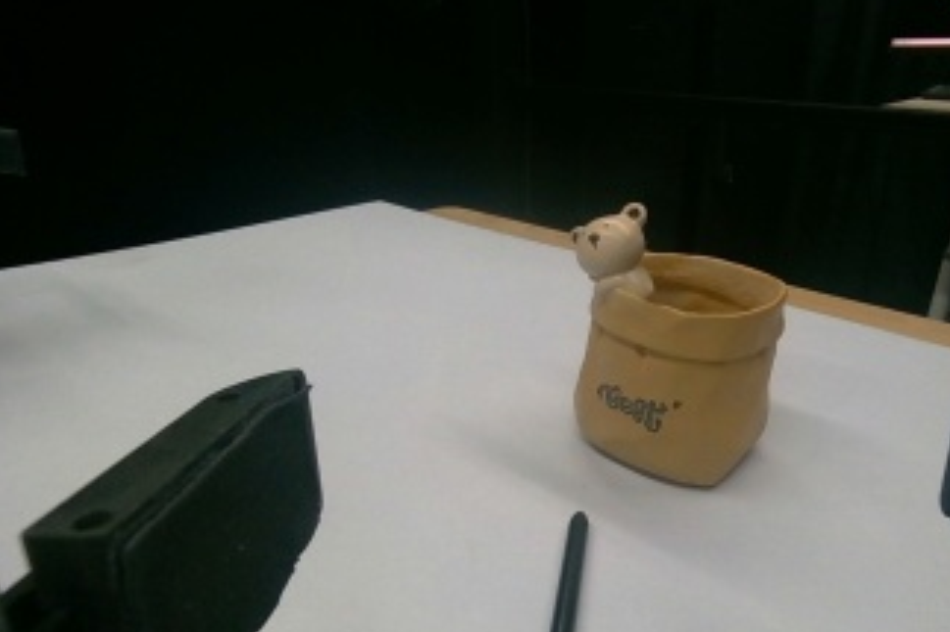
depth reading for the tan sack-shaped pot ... 245 millimetres
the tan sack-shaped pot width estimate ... 74 millimetres
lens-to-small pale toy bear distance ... 246 millimetres
